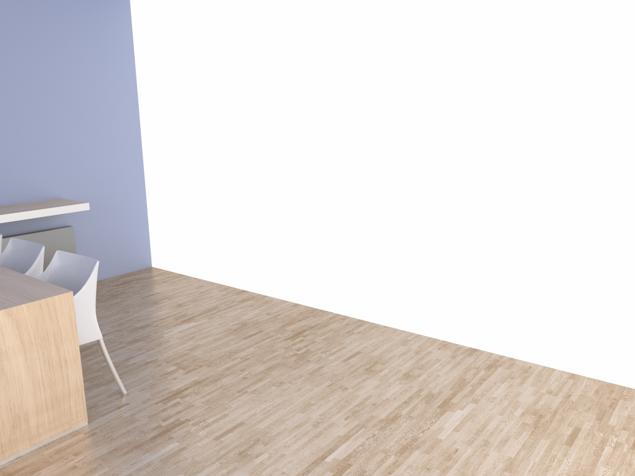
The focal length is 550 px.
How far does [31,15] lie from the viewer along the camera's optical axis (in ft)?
15.0

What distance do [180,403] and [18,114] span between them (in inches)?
120

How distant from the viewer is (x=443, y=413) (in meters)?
2.89

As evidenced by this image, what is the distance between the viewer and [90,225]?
5218 millimetres

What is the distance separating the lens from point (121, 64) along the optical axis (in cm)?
526

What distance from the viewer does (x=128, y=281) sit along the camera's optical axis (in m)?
5.30

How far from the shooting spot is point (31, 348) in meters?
2.55

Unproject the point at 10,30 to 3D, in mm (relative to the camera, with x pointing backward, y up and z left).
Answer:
(-4462, 1683, 2488)

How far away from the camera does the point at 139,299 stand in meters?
4.77

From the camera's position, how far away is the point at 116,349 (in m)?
3.74

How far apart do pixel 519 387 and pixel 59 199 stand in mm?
4072

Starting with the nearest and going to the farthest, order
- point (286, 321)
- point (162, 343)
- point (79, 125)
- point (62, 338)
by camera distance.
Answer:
point (62, 338), point (162, 343), point (286, 321), point (79, 125)

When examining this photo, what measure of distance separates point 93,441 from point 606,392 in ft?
8.98

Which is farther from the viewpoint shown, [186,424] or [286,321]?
[286,321]

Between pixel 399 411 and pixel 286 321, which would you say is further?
pixel 286 321

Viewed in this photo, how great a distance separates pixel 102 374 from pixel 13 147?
234cm

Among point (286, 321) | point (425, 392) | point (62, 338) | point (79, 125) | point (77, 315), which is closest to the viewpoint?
point (62, 338)

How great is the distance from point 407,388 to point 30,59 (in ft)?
13.2

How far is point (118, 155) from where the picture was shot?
17.6 ft

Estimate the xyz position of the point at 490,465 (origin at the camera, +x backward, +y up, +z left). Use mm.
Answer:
(-2453, -1014, -773)

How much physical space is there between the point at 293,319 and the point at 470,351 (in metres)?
1.35

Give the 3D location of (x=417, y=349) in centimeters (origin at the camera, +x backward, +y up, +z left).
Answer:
(-368, -74, -67)
